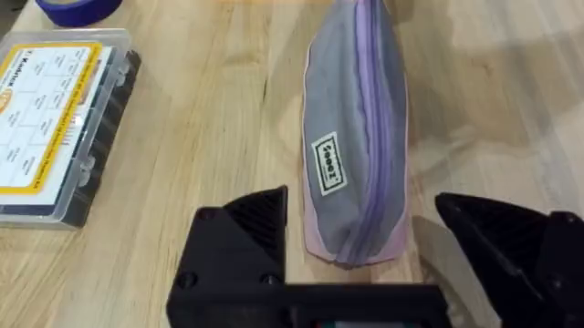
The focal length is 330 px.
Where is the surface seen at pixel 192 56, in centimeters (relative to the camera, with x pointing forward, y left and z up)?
(35.5, 10.4, 11.8)

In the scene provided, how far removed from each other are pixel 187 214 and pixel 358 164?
0.157 metres

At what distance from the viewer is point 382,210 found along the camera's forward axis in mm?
185

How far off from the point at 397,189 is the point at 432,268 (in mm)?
93

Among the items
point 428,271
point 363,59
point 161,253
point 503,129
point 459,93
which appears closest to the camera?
point 363,59

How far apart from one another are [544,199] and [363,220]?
171 mm

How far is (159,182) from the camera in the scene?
0.291 m

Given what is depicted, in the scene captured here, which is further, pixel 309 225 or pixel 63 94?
pixel 63 94

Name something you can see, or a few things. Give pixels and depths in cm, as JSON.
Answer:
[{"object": "bag", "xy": [355, 145], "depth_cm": 18.9}]

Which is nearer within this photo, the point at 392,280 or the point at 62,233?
the point at 392,280

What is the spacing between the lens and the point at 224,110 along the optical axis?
1.049 feet

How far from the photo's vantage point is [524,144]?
280mm

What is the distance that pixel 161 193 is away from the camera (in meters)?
0.286

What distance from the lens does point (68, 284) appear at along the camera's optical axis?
0.847 feet

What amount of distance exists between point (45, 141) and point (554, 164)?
417mm

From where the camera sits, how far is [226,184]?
11.19 inches

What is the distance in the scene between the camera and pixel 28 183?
0.845ft

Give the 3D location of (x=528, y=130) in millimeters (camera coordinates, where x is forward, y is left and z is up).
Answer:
(285, -205, 32)
